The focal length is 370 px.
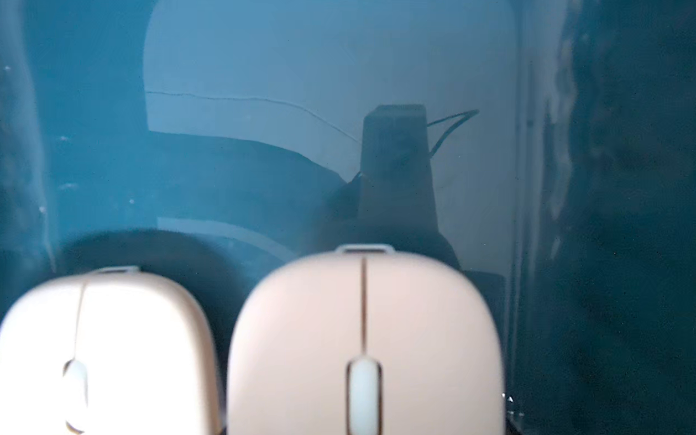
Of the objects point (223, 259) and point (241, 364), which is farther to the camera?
point (223, 259)

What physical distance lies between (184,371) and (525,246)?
0.291ft

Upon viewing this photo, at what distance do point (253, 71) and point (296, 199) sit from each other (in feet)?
0.100

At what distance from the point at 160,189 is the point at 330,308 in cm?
5.7

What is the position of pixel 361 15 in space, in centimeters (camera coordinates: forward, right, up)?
(8.8, 0.3, 4.4)

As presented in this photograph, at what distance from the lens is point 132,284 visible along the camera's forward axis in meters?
0.090

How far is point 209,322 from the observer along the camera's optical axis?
10.4 centimetres

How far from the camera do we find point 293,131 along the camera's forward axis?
3.73 inches

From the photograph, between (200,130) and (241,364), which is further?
(200,130)

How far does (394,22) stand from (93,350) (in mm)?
100

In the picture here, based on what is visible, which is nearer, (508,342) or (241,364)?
(241,364)

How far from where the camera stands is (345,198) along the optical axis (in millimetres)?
96

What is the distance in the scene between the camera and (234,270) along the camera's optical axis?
0.102 meters

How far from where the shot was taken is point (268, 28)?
9.1 cm

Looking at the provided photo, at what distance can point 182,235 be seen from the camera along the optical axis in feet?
0.332

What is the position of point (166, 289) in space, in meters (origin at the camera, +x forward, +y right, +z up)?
(0.092, -0.044, -0.016)

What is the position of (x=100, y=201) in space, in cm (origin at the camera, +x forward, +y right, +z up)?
(10.1, -6.4, 0.4)

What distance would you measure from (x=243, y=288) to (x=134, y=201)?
0.115 ft

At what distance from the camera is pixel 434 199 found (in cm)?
9.4

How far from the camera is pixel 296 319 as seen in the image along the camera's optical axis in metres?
0.074

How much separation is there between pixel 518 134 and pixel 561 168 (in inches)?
0.51
